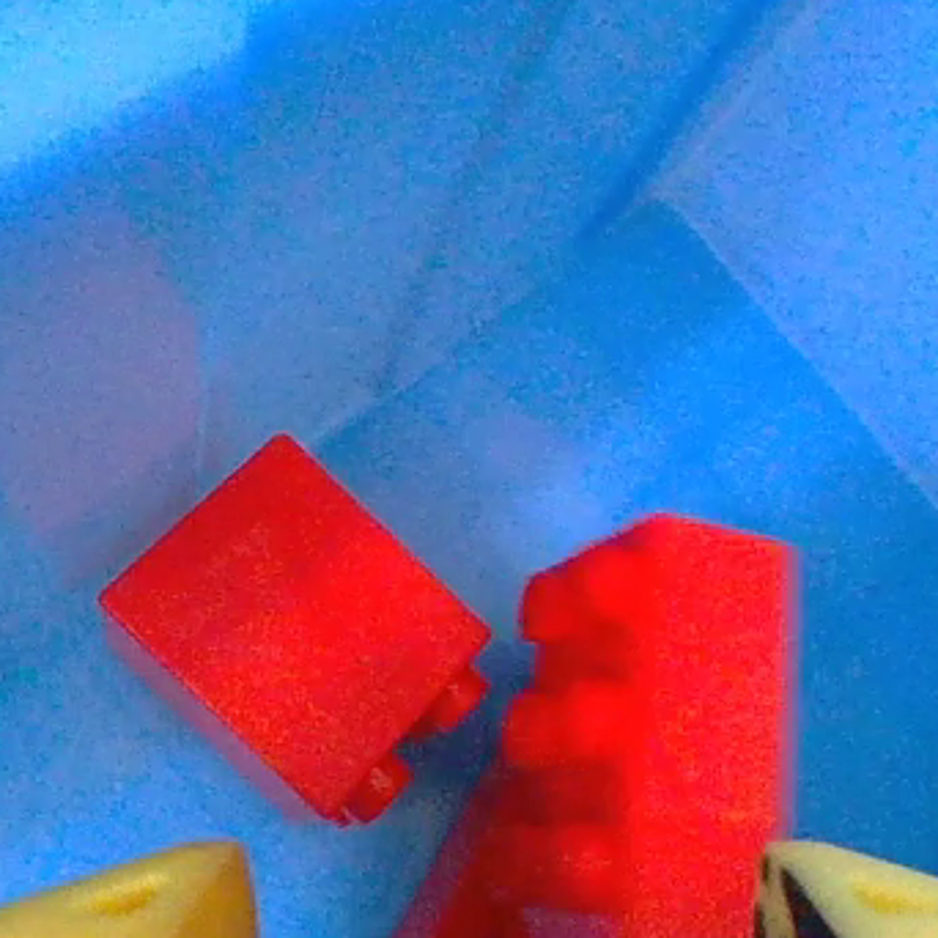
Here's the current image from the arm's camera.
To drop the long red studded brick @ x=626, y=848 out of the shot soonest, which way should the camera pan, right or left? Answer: left
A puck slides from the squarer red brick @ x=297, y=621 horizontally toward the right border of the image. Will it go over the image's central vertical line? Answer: yes
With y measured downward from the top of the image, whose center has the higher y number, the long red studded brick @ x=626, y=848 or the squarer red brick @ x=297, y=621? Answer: the long red studded brick
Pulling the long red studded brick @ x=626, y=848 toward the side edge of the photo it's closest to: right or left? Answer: right
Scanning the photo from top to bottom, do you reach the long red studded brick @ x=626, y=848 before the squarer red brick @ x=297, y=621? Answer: no
